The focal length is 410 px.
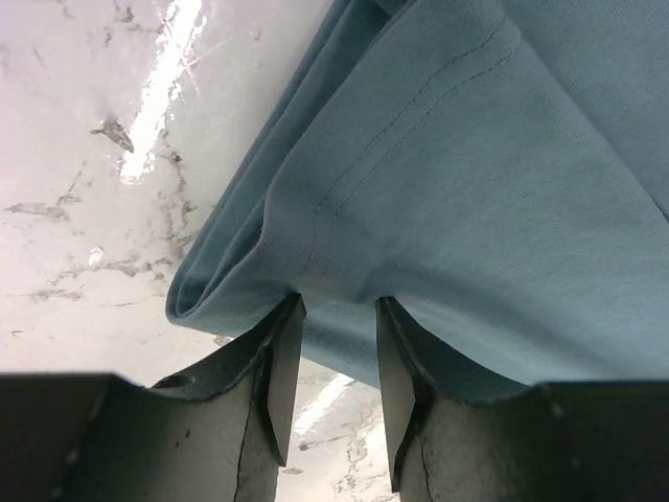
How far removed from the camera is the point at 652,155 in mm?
135

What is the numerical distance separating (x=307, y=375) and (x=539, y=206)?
0.378ft

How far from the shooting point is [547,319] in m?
0.18

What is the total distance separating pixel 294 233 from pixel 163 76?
2.25 inches

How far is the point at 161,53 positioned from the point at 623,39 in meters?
0.12

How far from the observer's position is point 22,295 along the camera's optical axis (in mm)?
142

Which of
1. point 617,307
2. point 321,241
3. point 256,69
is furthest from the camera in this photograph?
point 617,307

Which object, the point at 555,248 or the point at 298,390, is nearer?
the point at 555,248

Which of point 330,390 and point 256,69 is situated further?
point 330,390

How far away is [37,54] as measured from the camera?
0.10 meters

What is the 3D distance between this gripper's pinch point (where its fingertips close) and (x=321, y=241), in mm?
25

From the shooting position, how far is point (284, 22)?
10.1 cm

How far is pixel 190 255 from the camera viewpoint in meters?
0.14

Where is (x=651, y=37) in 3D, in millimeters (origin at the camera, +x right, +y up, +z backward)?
(85, 59, -111)

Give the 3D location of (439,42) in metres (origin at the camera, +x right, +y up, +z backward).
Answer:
(0.026, 0.056, -0.107)

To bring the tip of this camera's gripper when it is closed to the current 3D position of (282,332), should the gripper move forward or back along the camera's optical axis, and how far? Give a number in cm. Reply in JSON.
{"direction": "back", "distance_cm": 4.1}

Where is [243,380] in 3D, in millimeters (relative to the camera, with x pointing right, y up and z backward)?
(-18, -23, -75)

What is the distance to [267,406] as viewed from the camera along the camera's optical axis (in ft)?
0.28

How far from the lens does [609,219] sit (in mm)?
150

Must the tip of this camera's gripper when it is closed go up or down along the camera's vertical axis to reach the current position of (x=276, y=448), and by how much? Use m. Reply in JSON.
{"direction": "down", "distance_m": 0.028}

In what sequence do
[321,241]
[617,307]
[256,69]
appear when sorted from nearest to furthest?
[256,69] < [321,241] < [617,307]

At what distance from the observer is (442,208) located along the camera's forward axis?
5.65 inches

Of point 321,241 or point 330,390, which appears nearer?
point 321,241

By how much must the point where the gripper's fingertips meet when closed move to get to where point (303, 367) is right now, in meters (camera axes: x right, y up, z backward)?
(-0.014, -0.030, -0.025)

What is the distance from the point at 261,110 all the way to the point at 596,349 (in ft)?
0.62

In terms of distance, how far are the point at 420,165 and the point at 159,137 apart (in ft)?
0.26

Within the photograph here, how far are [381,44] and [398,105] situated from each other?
1.9 centimetres
